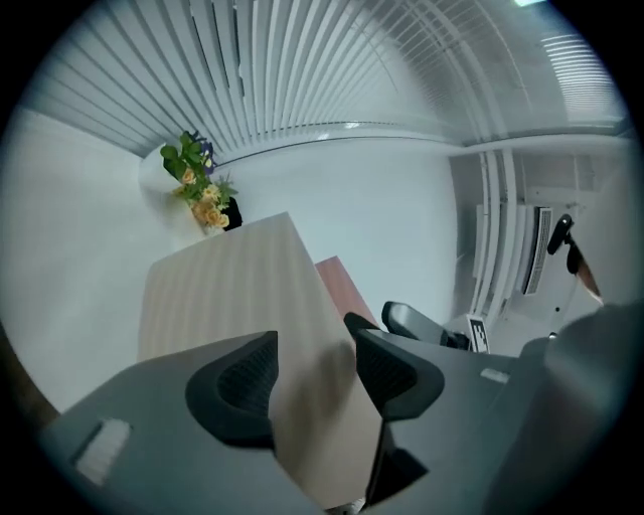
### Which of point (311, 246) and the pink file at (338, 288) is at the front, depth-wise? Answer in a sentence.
The pink file at (338, 288) is closest.

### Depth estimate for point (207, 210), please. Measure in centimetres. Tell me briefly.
Approximately 35.3 cm.

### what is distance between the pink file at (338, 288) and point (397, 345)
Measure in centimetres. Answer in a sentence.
It's about 23.8 cm.

